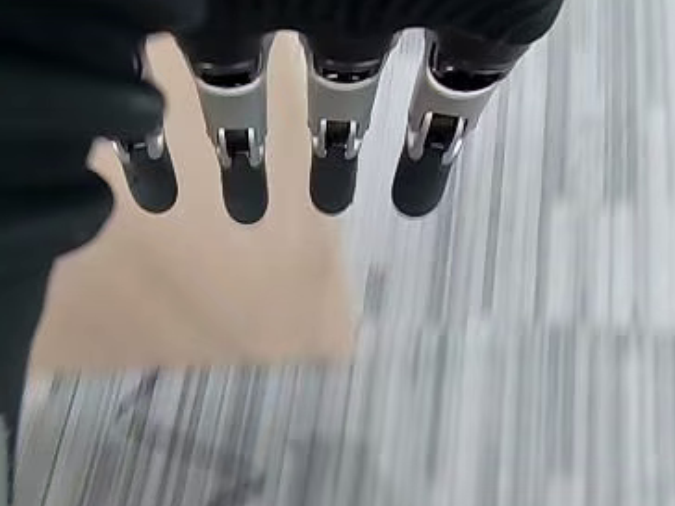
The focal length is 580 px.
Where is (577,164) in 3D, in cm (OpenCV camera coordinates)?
(27.9, -10.1, 79.9)

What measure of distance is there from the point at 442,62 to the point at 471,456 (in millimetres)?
565

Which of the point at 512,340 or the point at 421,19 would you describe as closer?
the point at 421,19

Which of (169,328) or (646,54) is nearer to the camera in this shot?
(169,328)

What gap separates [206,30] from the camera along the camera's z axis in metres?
0.098

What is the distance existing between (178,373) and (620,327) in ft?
1.597

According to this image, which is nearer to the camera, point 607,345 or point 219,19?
point 219,19

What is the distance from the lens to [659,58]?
0.867 meters

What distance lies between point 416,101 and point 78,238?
111 mm

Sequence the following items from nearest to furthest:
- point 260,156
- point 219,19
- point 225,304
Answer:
point 219,19
point 260,156
point 225,304

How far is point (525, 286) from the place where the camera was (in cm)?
72.3

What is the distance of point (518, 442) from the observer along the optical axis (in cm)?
63.7

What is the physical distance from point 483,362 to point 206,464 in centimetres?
32.7

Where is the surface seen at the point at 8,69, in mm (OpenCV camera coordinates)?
(-26, -15, 45)

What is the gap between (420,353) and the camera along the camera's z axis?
2.253 feet

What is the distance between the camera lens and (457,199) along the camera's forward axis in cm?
78.3

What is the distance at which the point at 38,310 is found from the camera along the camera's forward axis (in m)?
0.066

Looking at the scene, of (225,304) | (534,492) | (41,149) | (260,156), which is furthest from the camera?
(534,492)

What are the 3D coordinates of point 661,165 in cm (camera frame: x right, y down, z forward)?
(36.4, -9.4, 79.0)

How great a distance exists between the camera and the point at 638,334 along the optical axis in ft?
2.266

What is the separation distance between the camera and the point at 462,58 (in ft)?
0.443

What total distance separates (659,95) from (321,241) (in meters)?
0.592

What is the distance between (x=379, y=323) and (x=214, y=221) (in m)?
0.357
